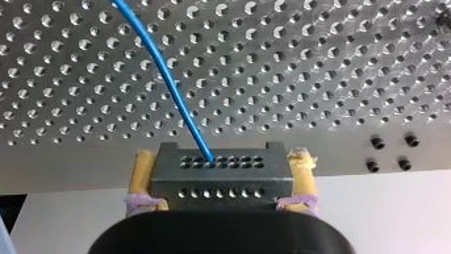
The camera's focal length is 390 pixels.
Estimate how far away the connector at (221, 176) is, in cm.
10.8
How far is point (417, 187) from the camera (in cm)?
87.2
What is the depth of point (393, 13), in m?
0.271
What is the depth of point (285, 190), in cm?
10.9
